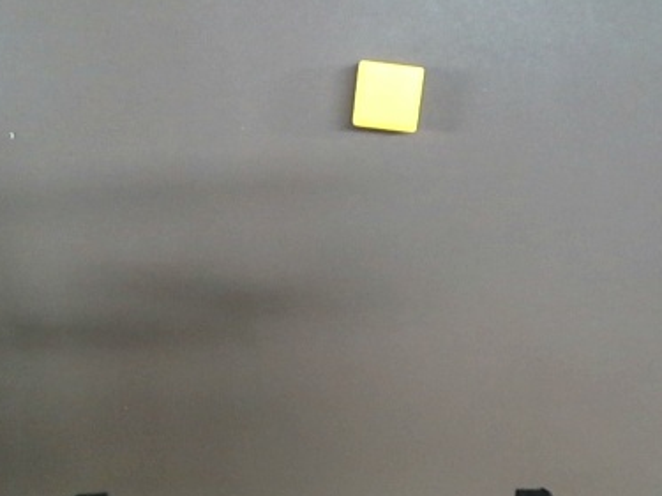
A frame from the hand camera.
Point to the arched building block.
Not found
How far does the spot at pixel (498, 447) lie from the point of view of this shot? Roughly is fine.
~25 inches
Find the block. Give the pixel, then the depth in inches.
(391, 94), 21 inches
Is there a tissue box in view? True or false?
False
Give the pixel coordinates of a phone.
No phone in view
